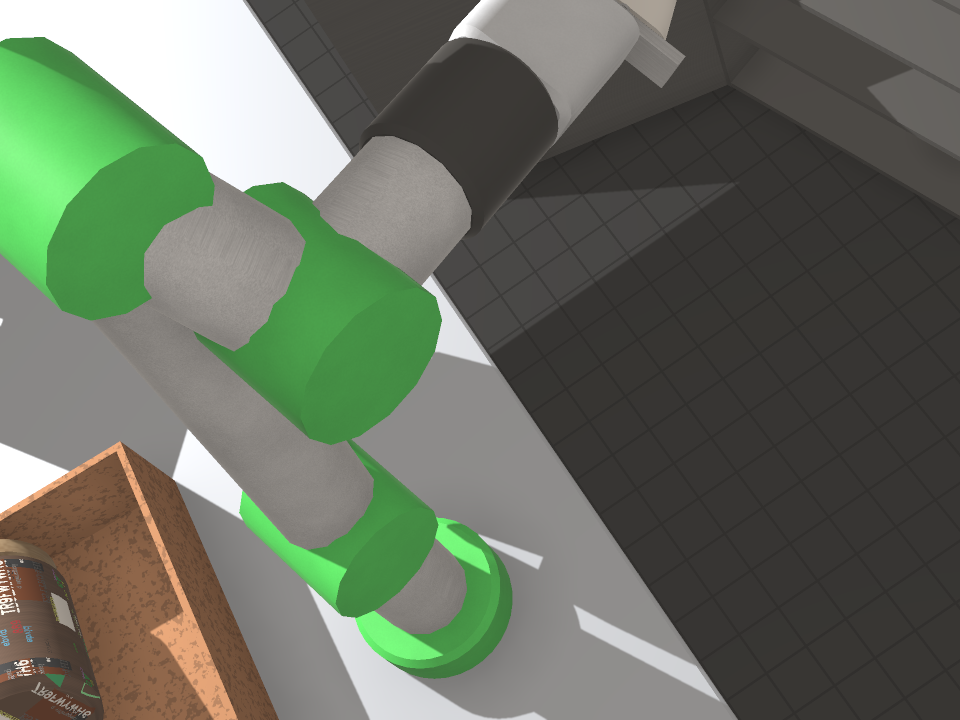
(1) From the camera, how far is pixel (x=409, y=469), in centimetres? A rough figure will do.
Solution: approximately 104 centimetres
(2) Pixel (x=627, y=397) or pixel (x=287, y=268), which one's closer?
Solution: pixel (x=287, y=268)
(3) Which of these two is further from the camera: pixel (x=400, y=119), pixel (x=675, y=254)?
Solution: pixel (x=675, y=254)
